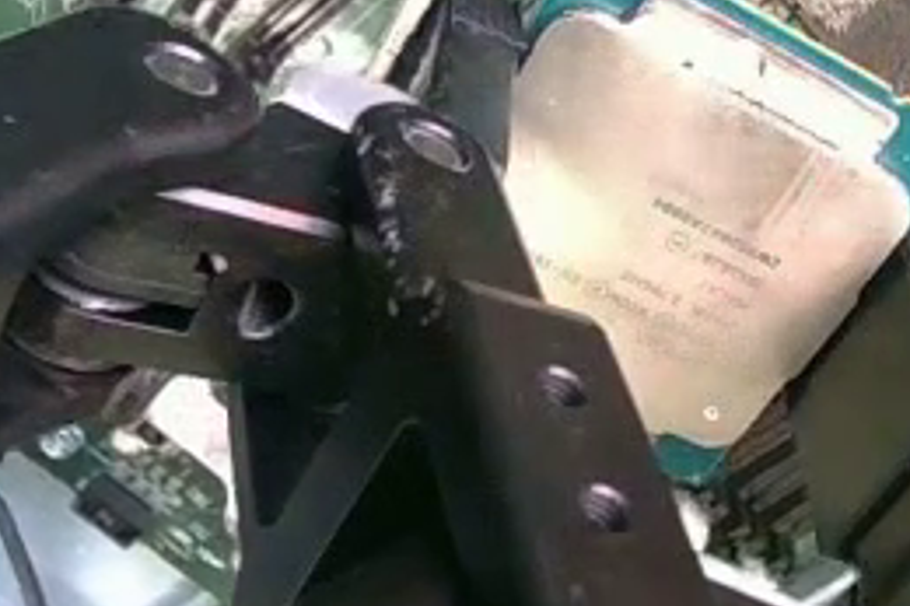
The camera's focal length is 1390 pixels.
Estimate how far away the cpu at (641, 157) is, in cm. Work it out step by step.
Physical size ≈ 4.4 cm
Endpoints: (524, 62), (841, 321)
Size in the image = √((841 − 524)² + (321 − 62)²) = 409 px
Depth = focal length × physical size / size in the image = 1390 × 4.4 / 409 = 15.0 cm
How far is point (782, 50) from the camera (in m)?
0.141
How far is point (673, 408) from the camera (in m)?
0.151
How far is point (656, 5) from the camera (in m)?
0.137
